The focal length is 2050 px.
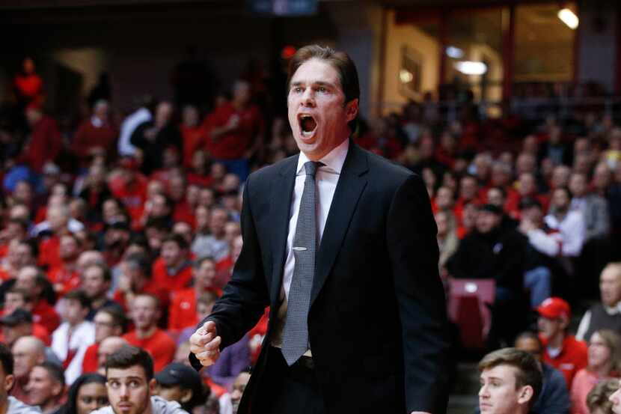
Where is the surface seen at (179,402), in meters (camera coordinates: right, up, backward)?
(-0.75, -1.12, -11.73)

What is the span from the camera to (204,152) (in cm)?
2634

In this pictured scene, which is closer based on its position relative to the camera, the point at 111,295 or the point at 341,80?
the point at 341,80

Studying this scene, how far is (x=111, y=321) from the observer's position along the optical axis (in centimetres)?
1480

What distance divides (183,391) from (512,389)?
2.65 metres

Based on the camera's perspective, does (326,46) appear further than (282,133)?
No

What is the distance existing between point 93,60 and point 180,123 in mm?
10763

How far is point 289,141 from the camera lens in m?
28.0

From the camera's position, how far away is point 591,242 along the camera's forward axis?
65.8 feet

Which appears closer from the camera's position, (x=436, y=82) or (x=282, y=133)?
(x=282, y=133)

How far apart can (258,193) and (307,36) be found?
32212 millimetres

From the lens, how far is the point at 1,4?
35875 millimetres

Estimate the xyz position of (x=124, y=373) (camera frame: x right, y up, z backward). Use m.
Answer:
(-0.94, -0.84, -10.35)

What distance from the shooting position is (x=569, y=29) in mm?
33906

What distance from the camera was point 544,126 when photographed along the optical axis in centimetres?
2937

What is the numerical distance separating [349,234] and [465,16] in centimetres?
3003

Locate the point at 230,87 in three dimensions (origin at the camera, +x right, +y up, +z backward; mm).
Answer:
(-1511, 2248, -38469)

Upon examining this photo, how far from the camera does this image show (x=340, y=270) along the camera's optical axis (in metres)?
5.64

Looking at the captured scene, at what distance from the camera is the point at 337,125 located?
5.87 metres

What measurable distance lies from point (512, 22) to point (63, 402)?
22347mm

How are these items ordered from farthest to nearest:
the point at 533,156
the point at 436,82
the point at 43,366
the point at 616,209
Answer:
the point at 436,82
the point at 533,156
the point at 616,209
the point at 43,366

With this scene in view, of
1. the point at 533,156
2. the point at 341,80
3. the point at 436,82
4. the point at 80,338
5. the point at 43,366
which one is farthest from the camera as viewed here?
the point at 436,82

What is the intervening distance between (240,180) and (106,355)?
13.2 m
